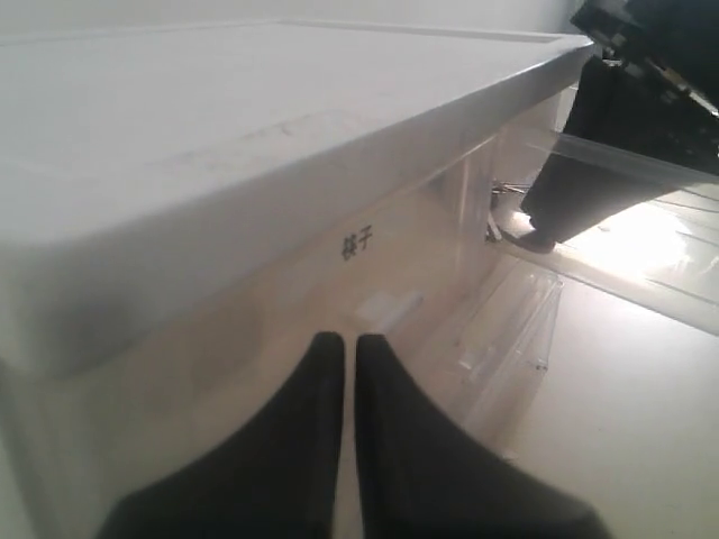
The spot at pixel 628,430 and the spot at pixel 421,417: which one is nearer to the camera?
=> The spot at pixel 421,417
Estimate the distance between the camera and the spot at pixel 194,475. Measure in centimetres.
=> ~6.3 cm
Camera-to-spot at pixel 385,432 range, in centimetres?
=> ~7.6 cm
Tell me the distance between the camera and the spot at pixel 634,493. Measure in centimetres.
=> ~32.2 cm
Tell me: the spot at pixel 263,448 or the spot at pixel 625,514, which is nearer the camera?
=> The spot at pixel 263,448
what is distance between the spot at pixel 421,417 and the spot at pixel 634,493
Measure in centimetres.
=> ~30.7 cm
